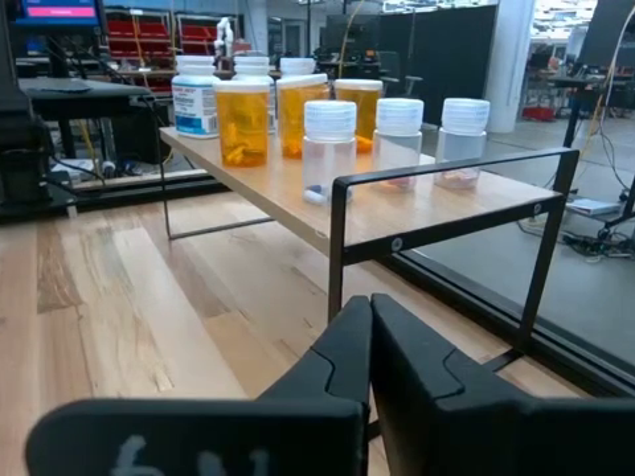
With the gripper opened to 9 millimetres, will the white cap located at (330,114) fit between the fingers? nope
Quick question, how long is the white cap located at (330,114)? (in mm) 32 millimetres
